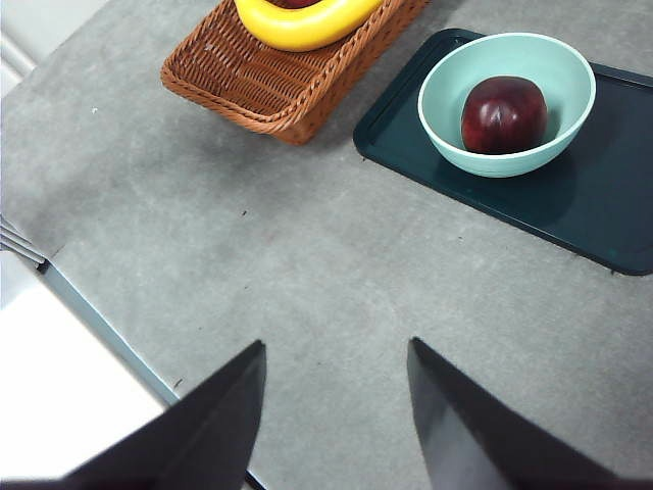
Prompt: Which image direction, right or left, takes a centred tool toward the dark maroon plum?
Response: right

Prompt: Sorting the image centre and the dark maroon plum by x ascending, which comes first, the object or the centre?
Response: the centre

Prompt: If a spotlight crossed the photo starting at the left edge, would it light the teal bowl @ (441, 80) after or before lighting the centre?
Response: after

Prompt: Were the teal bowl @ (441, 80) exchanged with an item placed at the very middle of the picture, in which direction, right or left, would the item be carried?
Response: right

